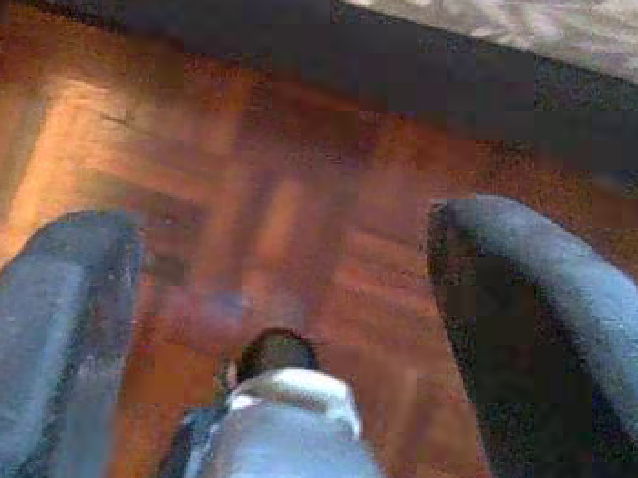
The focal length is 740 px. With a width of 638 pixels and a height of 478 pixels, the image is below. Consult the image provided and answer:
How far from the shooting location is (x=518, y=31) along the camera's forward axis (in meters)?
0.435

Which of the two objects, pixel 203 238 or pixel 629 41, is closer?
pixel 629 41

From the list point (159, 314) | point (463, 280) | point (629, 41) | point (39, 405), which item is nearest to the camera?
point (39, 405)

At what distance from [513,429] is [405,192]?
2.062 ft

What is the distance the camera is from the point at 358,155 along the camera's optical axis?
69.5cm

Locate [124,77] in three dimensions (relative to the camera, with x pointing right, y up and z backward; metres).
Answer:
(-0.184, 0.153, -0.667)

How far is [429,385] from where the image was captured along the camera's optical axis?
0.711 meters

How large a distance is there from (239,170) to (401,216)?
6.27 inches

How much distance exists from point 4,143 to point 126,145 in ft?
0.379

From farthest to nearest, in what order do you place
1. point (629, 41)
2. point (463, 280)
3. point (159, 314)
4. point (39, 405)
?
point (159, 314), point (629, 41), point (463, 280), point (39, 405)

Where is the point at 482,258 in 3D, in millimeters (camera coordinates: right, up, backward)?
(19, -2, -88)

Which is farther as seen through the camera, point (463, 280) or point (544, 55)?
point (544, 55)

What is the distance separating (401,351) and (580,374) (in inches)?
25.50

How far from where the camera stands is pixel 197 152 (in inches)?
26.69

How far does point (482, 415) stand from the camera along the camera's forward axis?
0.090 meters

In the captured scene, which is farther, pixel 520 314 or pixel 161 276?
pixel 161 276

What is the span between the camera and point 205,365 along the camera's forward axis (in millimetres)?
682

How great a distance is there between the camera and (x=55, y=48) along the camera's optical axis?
0.659 metres

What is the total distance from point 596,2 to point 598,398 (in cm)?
36.9

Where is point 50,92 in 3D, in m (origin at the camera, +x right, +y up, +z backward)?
(-0.255, 0.139, -0.660)

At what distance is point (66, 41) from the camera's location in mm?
660

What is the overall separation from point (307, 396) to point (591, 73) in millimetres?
275

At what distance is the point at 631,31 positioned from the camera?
407 millimetres
